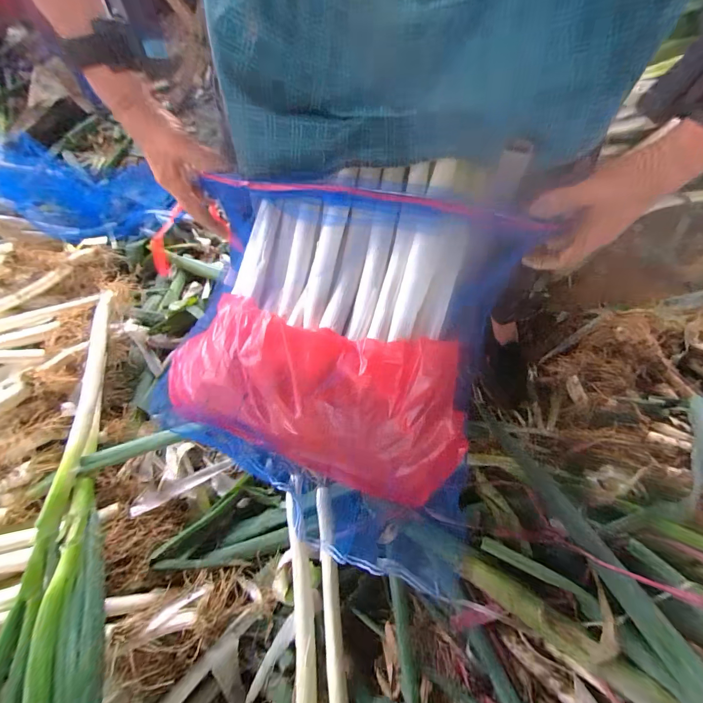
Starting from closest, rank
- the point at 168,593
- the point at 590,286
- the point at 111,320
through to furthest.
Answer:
the point at 168,593 < the point at 111,320 < the point at 590,286

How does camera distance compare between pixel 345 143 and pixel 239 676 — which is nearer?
pixel 345 143

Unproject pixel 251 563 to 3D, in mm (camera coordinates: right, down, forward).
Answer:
(-149, 316, 521)

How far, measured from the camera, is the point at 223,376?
0.33 meters

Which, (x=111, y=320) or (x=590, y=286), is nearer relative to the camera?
(x=111, y=320)

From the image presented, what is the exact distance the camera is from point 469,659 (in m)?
0.41

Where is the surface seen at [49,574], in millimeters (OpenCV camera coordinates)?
(-380, 280, 439)

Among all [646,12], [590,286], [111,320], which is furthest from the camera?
[590,286]

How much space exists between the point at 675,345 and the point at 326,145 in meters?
0.69

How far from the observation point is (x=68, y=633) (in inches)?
16.34

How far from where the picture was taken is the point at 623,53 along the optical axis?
0.30 m

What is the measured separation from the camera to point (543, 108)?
1.083 feet

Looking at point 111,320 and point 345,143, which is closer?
point 345,143

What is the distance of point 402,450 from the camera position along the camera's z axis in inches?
12.38

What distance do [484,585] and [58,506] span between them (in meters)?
0.56

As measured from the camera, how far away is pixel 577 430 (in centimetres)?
56.8

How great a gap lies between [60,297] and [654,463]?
1036 millimetres

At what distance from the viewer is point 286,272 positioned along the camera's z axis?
0.38 meters

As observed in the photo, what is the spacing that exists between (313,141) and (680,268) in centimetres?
94.6

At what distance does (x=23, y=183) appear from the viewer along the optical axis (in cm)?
87.0

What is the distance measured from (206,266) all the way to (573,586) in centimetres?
85.4

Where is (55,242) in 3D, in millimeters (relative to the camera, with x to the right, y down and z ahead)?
(-710, -260, 839)

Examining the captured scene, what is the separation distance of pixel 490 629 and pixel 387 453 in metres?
0.31
